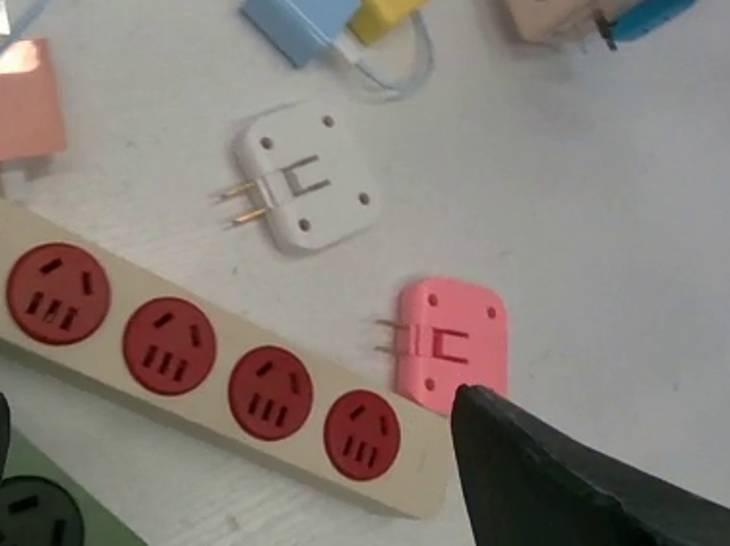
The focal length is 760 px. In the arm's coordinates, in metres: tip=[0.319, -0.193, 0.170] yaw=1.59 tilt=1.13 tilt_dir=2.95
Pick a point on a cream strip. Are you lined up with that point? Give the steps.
Cream strip: at (165, 355)
Where the gripper would land if lowered straight down: (76, 427)
Offset right in the picture ≈ 0.025 m
Offset up in the picture ≈ 0.026 m
Picture right, in the arm's axes = (cos(yaw), sin(yaw)) = (cos(1.59), sin(1.59)) = (-0.019, 1.000)
Picture up, in the arm's axes = (-sin(yaw), cos(yaw)) = (-1.000, -0.019)
Move = offset right * picture right + offset up * picture up = 0.025 * (-0.019, 1.000) + 0.026 * (-1.000, -0.019) = (-0.026, 0.025) m
New position = tip + move = (0.319, -0.193) + (-0.026, 0.025) = (0.293, -0.168) m
Distance to move = sqrt((-0.026)^2 + 0.025^2) = 0.036 m
Lined up (within 0.02 m)? 0.036 >= 0.02, so no
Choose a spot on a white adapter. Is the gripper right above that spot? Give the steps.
White adapter: at (301, 177)
Where the gripper would land if lowered straight down: (76, 427)
Offset right in the picture ≈ 0.089 m
Offset up in the picture ≈ 0.110 m
Picture right, in the arm's axes = (cos(yaw), sin(yaw)) = (cos(1.59), sin(1.59)) = (-0.019, 1.000)
Picture up, in the arm's axes = (-sin(yaw), cos(yaw)) = (-1.000, -0.019)
Move = offset right * picture right + offset up * picture up = 0.089 * (-0.019, 1.000) + 0.110 * (-1.000, -0.019) = (-0.112, 0.087) m
New position = tip + move = (0.319, -0.193) + (-0.112, 0.087) = (0.207, -0.106) m
Distance to move = sqrt((-0.112)^2 + 0.087^2) = 0.142 m
Lined up (within 0.02 m)? 0.142 >= 0.02, so no
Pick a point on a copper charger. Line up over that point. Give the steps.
Copper charger: at (0, 103)
Where the gripper would land if lowered straight down: (76, 427)
Offset right in the picture ≈ -0.040 m
Offset up in the picture ≈ 0.112 m
Picture right, in the arm's axes = (cos(yaw), sin(yaw)) = (cos(1.59), sin(1.59)) = (-0.019, 1.000)
Picture up, in the arm's axes = (-sin(yaw), cos(yaw)) = (-1.000, -0.019)
Move = offset right * picture right + offset up * picture up = -0.040 * (-0.019, 1.000) + 0.112 * (-1.000, -0.019) = (-0.111, -0.042) m
New position = tip + move = (0.319, -0.193) + (-0.111, -0.042) = (0.208, -0.235) m
Distance to move = sqrt((-0.111)^2 + (-0.042)^2) = 0.119 m
Lined up before the move (within 0.02 m)? 0.119 >= 0.02, so no
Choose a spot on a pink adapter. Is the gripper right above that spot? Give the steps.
Pink adapter: at (452, 345)
Where the gripper would land if lowered straight down: (76, 427)
Offset right in the picture ≈ 0.170 m
Offset up in the picture ≈ 0.041 m
Picture right, in the arm's axes = (cos(yaw), sin(yaw)) = (cos(1.59), sin(1.59)) = (-0.019, 1.000)
Picture up, in the arm's axes = (-sin(yaw), cos(yaw)) = (-1.000, -0.019)
Move = offset right * picture right + offset up * picture up = 0.170 * (-0.019, 1.000) + 0.041 * (-1.000, -0.019) = (-0.044, 0.169) m
New position = tip + move = (0.319, -0.193) + (-0.044, 0.169) = (0.275, -0.024) m
Distance to move = sqrt((-0.044)^2 + 0.169^2) = 0.175 m
Lined up (within 0.02 m)? 0.175 >= 0.02, so no
